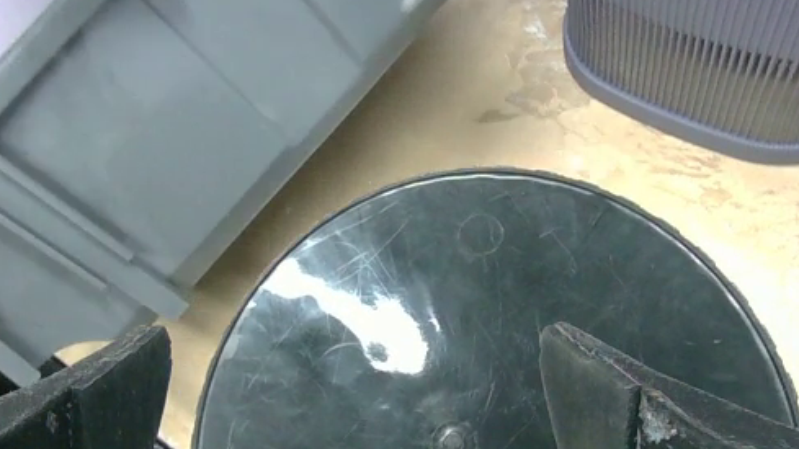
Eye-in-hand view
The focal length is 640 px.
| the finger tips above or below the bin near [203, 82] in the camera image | Below. |
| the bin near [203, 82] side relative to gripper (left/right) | Left. |
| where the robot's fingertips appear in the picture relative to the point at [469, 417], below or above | Above. |
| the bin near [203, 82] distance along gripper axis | 23.8 centimetres. |
